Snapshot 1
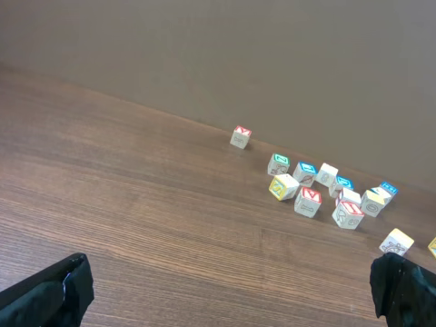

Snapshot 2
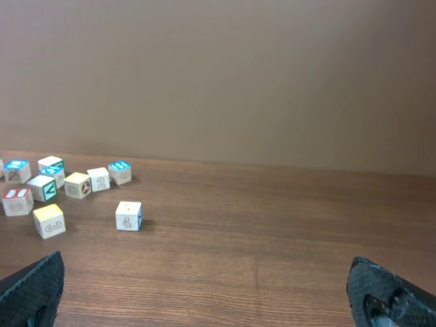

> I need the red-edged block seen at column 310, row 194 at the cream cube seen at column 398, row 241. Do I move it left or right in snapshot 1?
Right
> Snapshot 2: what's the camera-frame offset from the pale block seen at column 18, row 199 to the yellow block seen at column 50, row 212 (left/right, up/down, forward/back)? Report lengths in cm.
6.0 centimeters to the right; 1.3 centimeters down; 2.8 centimeters back
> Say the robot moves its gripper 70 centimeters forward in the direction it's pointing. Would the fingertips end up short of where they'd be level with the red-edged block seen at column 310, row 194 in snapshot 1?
No
